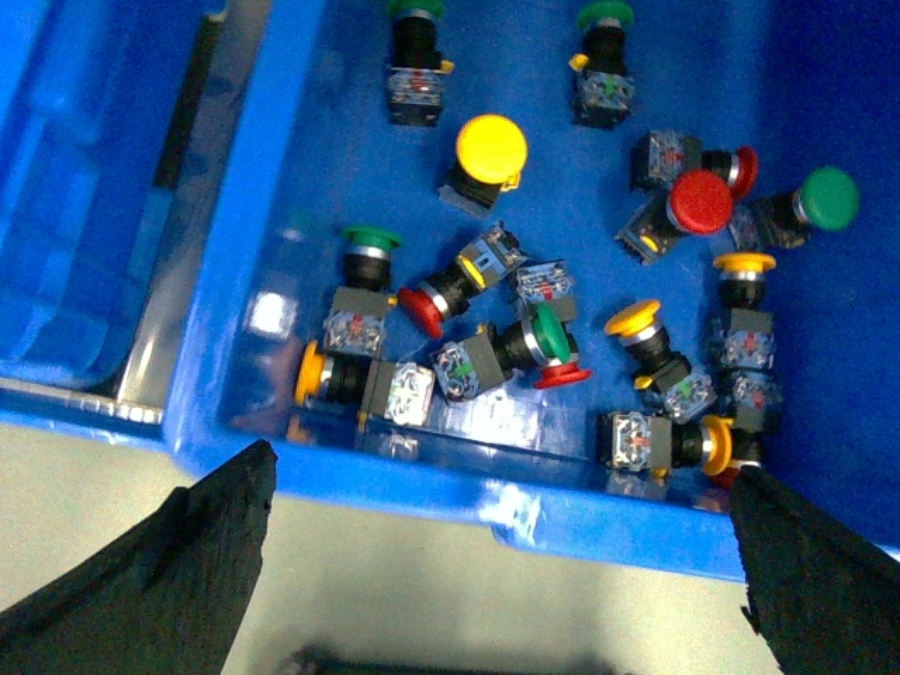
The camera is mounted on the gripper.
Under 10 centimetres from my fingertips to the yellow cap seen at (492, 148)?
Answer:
no
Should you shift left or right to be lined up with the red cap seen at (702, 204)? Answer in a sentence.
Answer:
The lateral correction needed for the red cap seen at (702, 204) is to the right.
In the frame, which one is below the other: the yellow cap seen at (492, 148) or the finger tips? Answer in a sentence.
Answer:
The finger tips appear below the yellow cap seen at (492, 148) in the frame.
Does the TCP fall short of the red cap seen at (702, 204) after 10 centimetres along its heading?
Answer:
yes
